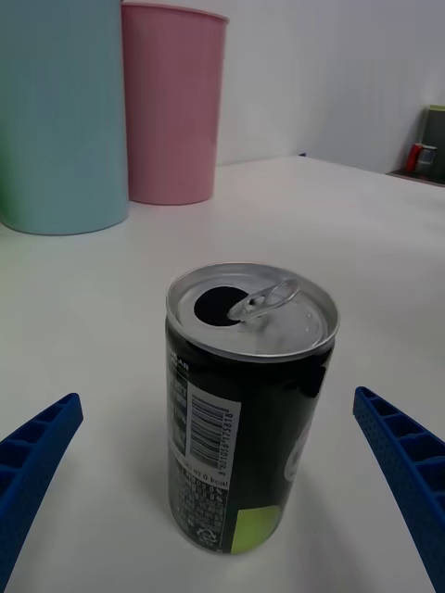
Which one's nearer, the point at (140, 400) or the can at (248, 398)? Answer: Looks like the can at (248, 398).
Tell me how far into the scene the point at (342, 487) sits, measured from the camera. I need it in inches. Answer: Close to 6.7 in.
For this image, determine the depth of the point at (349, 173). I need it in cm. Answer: Approximately 77.2 cm.
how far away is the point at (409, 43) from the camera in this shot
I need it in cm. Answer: The point at (409, 43) sits about 107.8 cm away.
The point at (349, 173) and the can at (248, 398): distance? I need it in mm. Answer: About 783 mm.
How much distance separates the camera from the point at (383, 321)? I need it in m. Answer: The camera is 0.292 m from the point at (383, 321).
